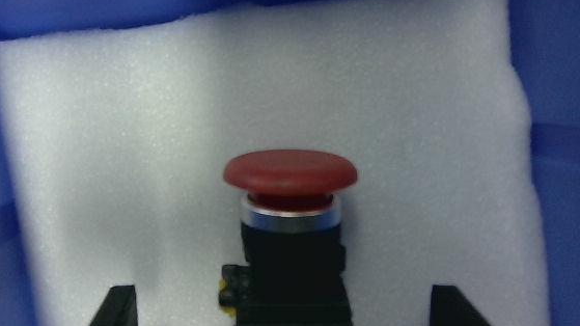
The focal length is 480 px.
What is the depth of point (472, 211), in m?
0.160
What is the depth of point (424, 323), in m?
0.162
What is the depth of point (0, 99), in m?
0.158
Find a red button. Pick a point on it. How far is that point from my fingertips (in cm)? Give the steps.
Where the fingertips would meet: at (288, 295), depth ≈ 16.0 cm
Red button: at (283, 180), depth ≈ 12.5 cm
Forward = object depth − fingertip depth = 12.5 − 16.0 = -3.5 cm
Right of the fingertips ≈ -0.4 cm
Down from the fingertips ≈ -4.2 cm
Straight-line distance = √(forward² + right² + down²) = √((-3.5)² + (-0.4)² + (-4.2)²) = 5.5 cm
